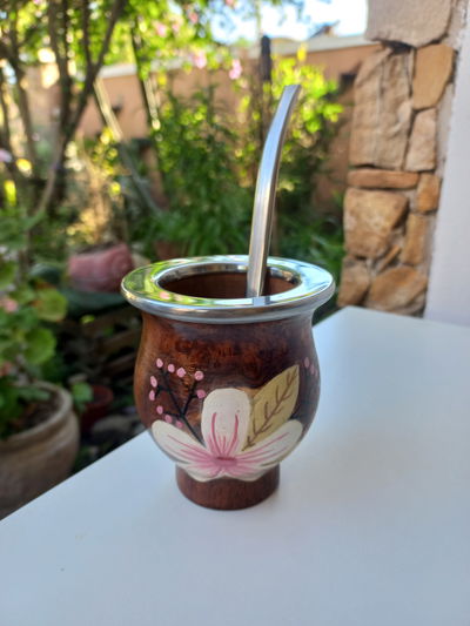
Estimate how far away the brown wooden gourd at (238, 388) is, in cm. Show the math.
Endpoints: (227, 270), (227, 510)
Actual size ≈ 10.9 cm
Size in pixels = 510 − 270 = 240 px
Focal length ≈ 450 px
Distance = focal length × actual size / size in pixels = 450 × 10.9 / 240 = 20.4 cm
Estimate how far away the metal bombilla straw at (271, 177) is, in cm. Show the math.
Endpoints: (286, 86), (248, 297)
Actual size ≈ 10.3 cm
Size in pixels = √((286 − 248)² + (297 − 86)²) = 214 px
Distance = focal length × actual size / size in pixels = 450 × 10.3 / 214 = 21.7 cm
